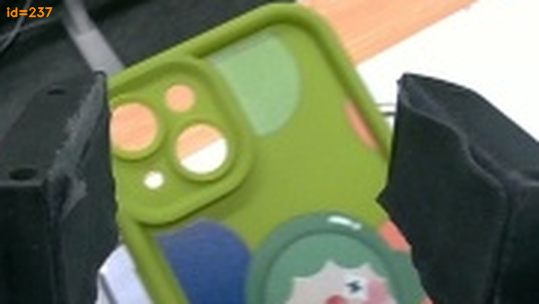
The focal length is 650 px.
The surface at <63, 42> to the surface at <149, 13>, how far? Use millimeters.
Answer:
253 mm.
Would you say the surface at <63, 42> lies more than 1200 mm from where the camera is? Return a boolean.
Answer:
True
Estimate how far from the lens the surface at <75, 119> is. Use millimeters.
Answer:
93 mm.
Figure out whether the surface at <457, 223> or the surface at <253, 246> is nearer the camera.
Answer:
The surface at <457, 223>.
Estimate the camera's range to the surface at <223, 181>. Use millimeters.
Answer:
164 mm.
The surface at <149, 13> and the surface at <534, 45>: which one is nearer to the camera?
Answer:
The surface at <534, 45>.
